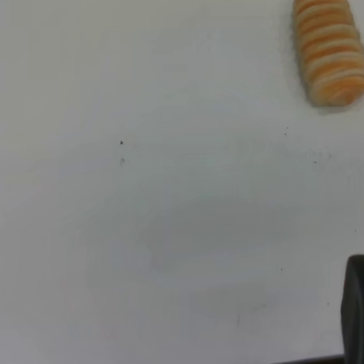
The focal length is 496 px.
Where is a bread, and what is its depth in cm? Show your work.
Location: (331, 46)
Edge pixels: (298, 54), (360, 37)
Size in pixels = sqrt((360 - 298)^2 + (54 - 37)^2) = 64 px
Physical size: about 6.3 cm
Depth = focal length * physical size / size in pixels = 496 * 6.3 / 64 = 48.8 cm
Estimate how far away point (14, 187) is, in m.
0.483
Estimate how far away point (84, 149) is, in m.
0.498
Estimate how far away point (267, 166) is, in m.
0.477
